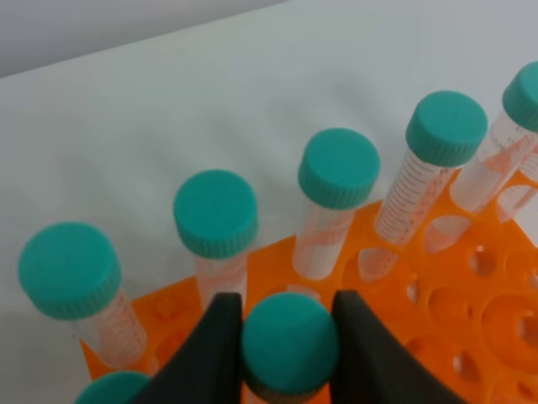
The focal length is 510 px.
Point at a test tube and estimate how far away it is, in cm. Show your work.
Pixel: (290, 345)
Opposite edges: (241, 348), (339, 348)
Span in pixels = 339 - 241 = 98 px
Physical span ≈ 2.0 cm
Depth = focal length * physical span / span in pixels = 510 * 2.0 / 98 = 10.4 cm
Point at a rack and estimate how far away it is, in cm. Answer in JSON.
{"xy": [437, 295], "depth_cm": 18.9}
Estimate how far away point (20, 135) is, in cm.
26.7
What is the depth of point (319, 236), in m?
0.158
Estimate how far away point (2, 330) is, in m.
0.217
